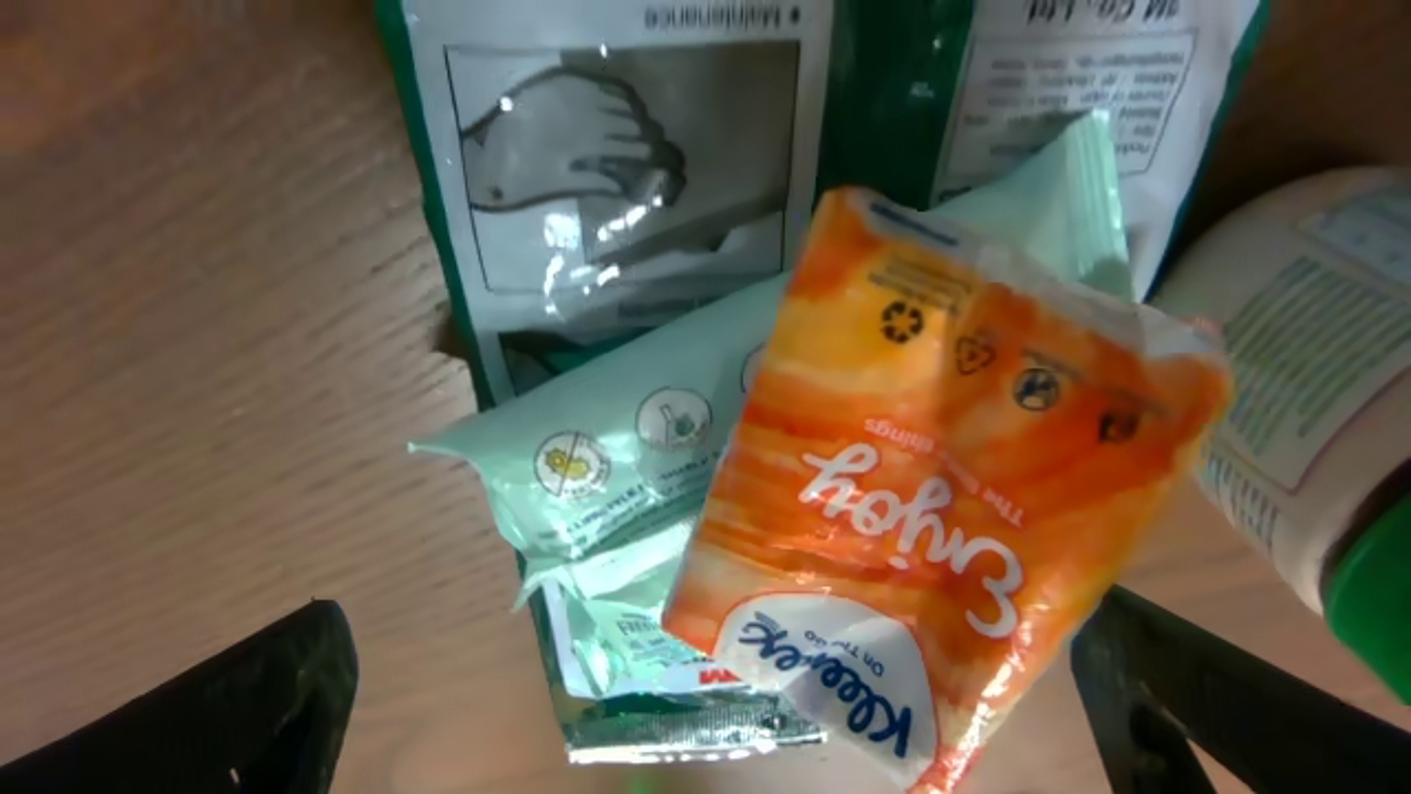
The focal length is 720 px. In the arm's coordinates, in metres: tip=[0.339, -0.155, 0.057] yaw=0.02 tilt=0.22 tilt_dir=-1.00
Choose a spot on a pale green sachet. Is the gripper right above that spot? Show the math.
Pale green sachet: pixel (640, 442)
Going straight down, the gripper lands at: (691, 611)
Offset right in the picture ≈ -0.006 m
Offset up in the picture ≈ 0.007 m
Picture right, in the arm's axes = (cos(yaw), sin(yaw)) = (cos(0.02), sin(0.02)) = (1.000, 0.020)
Picture up, in the arm's axes = (-sin(yaw), cos(yaw)) = (-0.020, 1.000)
Move = offset right × picture right + offset up × picture up = -0.006 × (1.000, 0.020) + 0.007 × (-0.020, 1.000) = (-0.006, 0.007) m
New position = tip + move = (0.339, -0.155) + (-0.006, 0.007) = (0.333, -0.148) m
Length of the move = √((-0.006)² + 0.007²) = 0.009 m
Lined up (within 0.02 m)? 0.009 < 0.02, so yes
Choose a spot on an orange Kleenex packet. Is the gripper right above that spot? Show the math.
Orange Kleenex packet: pixel (949, 486)
Going straight down, the gripper lands at: (691, 611)
Offset right in the picture ≈ 0.031 m
Offset up in the picture ≈ 0.022 m
Picture right, in the arm's axes = (cos(yaw), sin(yaw)) = (cos(0.02), sin(0.02)) = (1.000, 0.020)
Picture up, in the arm's axes = (-sin(yaw), cos(yaw)) = (-0.020, 1.000)
Move = offset right × picture right + offset up × picture up = 0.031 × (1.000, 0.020) + 0.022 × (-0.020, 1.000) = (0.031, 0.023) m
New position = tip + move = (0.339, -0.155) + (0.031, 0.023) = (0.370, -0.132) m
Length of the move = √(0.031² + 0.023²) = 0.039 m
Lined up (within 0.02 m)? 0.039 ≥ 0.02, so no
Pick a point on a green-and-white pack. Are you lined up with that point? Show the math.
Green-and-white pack: pixel (618, 133)
Going straight down, the gripper lands at: (691, 611)
Offset right in the picture ≈ -0.007 m
Offset up in the picture ≈ 0.053 m
Picture right, in the arm's axes = (cos(yaw), sin(yaw)) = (cos(0.02), sin(0.02)) = (1.000, 0.020)
Picture up, in the arm's axes = (-sin(yaw), cos(yaw)) = (-0.020, 1.000)
Move = offset right × picture right + offset up × picture up = -0.007 × (1.000, 0.020) + 0.053 × (-0.020, 1.000) = (-0.008, 0.053) m
New position = tip + move = (0.339, -0.155) + (-0.008, 0.053) = (0.331, -0.102) m
Length of the move = √((-0.008)² + 0.053²) = 0.054 m
Lined up (within 0.02 m)? 0.054 ≥ 0.02, so no
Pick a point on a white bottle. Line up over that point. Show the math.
White bottle: pixel (1301, 331)
Going straight down, the gripper lands at: (691, 611)
Offset right in the picture ≈ 0.100 m
Offset up in the picture ≈ 0.026 m
Picture right, in the arm's axes = (cos(yaw), sin(yaw)) = (cos(0.02), sin(0.02)) = (1.000, 0.020)
Picture up, in the arm's axes = (-sin(yaw), cos(yaw)) = (-0.020, 1.000)
Move = offset right × picture right + offset up × picture up = 0.100 × (1.000, 0.020) + 0.026 × (-0.020, 1.000) = (0.099, 0.028) m
New position = tip + move = (0.339, -0.155) + (0.099, 0.028) = (0.438, -0.127) m
Length of the move = √(0.099² + 0.028²) = 0.103 m
Lined up before moving (within 0.02 m)? 0.103 ≥ 0.02, so no
